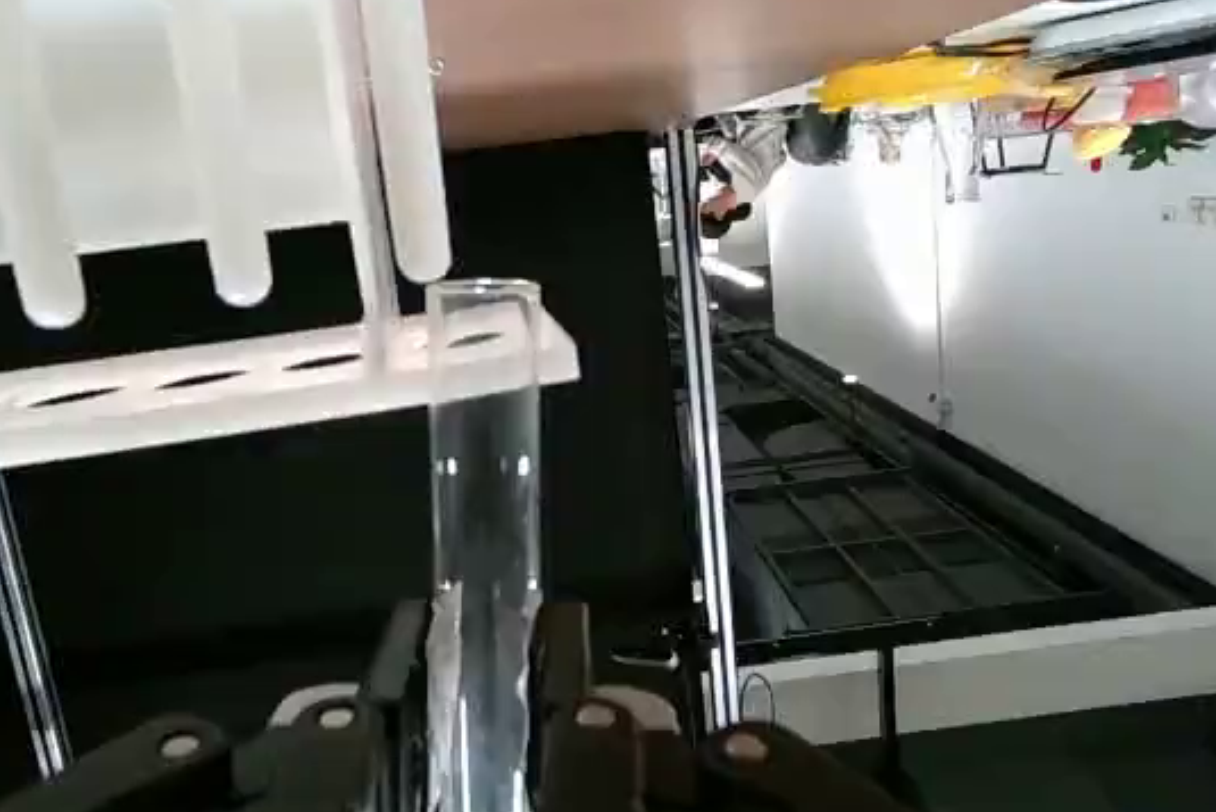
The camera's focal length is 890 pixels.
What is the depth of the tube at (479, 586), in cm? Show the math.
Actual span ≈ 1.7 cm
Edge pixels: (435, 586), (539, 586)
Span in pixels = 539 - 435 = 104 px
Distance = focal length · actual span / span in pixels = 890 · 1.7 / 104 = 14.5 cm
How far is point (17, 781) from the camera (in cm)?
141.0
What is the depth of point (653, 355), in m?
1.439
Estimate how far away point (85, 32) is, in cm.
16.7
